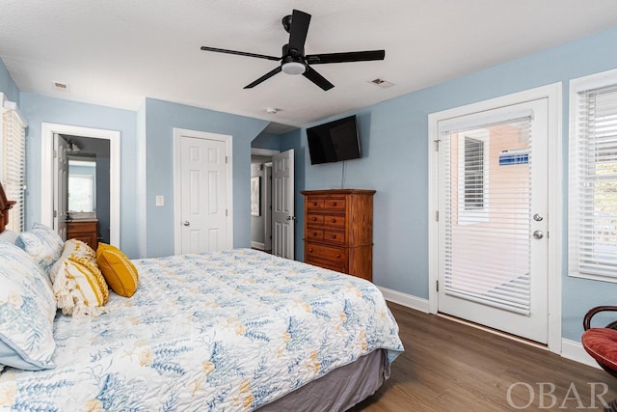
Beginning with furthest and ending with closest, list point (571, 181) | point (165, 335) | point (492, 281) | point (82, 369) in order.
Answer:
1. point (492, 281)
2. point (571, 181)
3. point (165, 335)
4. point (82, 369)

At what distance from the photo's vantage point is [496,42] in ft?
7.95

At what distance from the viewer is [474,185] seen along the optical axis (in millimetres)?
3012

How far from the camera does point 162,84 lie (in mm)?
3271

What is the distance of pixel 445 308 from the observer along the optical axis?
10.7 ft

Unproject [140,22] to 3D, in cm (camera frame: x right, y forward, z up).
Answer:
(-119, 215, 129)

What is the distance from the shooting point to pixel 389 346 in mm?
1885

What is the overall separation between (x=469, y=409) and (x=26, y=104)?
5145mm

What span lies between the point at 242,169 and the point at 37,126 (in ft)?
7.95

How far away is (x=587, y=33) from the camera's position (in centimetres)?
228

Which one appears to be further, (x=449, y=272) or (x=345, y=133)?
(x=345, y=133)

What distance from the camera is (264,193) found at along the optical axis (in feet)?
23.7

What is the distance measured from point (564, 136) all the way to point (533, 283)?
1.23m

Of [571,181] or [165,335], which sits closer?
[165,335]

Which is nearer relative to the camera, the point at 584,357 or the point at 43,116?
the point at 584,357

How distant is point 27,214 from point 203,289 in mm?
3094

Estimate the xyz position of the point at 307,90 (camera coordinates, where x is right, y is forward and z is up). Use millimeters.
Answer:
(-16, 3449, 1310)

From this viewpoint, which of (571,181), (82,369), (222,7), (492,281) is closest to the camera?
(82,369)

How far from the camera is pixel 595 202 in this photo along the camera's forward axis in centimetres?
228

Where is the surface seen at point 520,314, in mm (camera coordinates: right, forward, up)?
(1869, 2691, -954)

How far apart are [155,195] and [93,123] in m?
1.28

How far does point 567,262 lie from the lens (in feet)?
7.92

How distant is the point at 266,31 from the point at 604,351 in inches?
111
